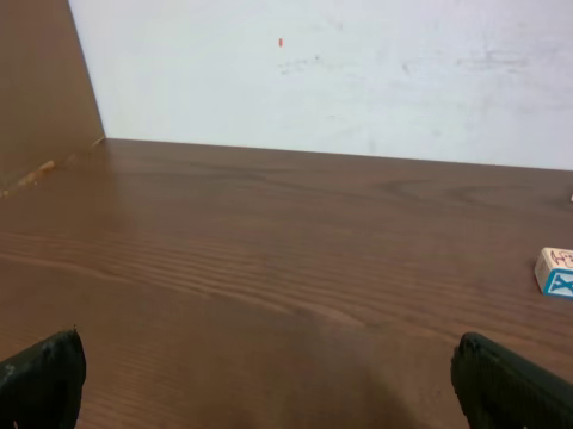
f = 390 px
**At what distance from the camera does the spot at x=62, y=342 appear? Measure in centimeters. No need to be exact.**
Around 8 cm.

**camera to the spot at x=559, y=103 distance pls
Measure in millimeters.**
Around 510 mm.

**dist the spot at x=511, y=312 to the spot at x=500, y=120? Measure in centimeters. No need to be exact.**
Around 32 cm.

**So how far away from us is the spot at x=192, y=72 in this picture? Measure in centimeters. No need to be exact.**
Around 62 cm.

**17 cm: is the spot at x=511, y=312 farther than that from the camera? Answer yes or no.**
Yes.

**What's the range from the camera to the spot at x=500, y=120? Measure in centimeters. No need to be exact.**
Around 54 cm.

